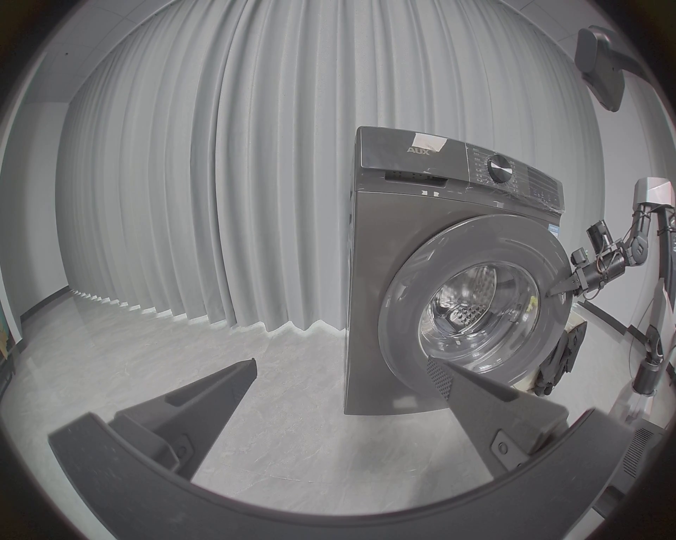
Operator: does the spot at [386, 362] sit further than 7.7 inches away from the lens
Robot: Yes.
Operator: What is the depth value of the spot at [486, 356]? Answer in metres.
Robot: 0.430 metres.
